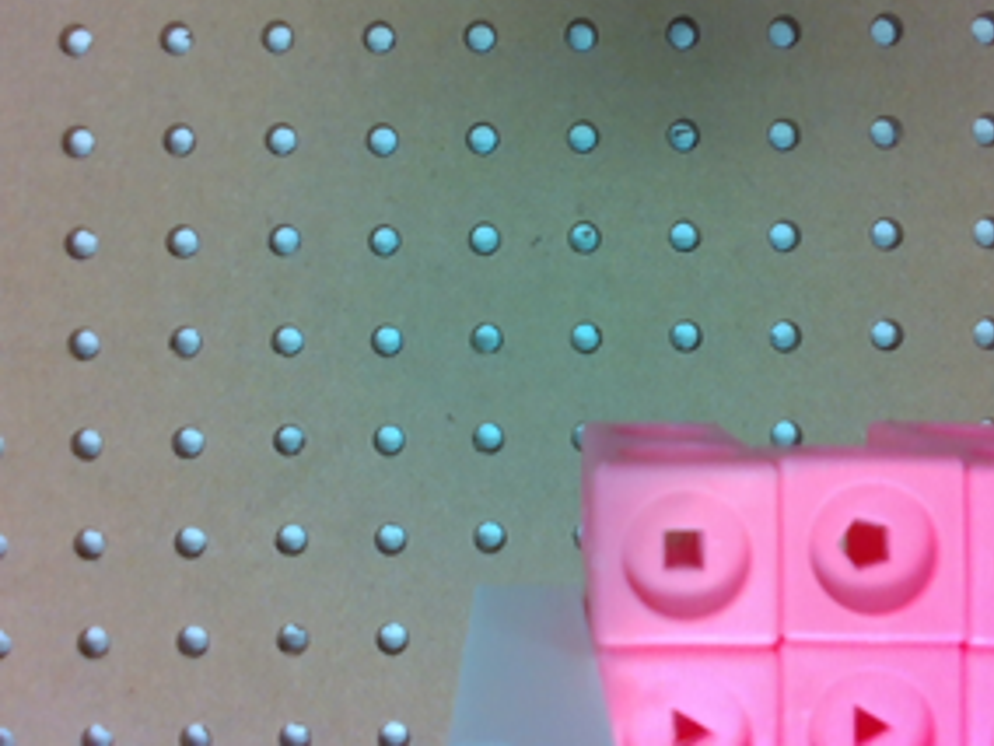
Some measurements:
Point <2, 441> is 0.0 cm above the table.
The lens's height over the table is 27.1 cm.
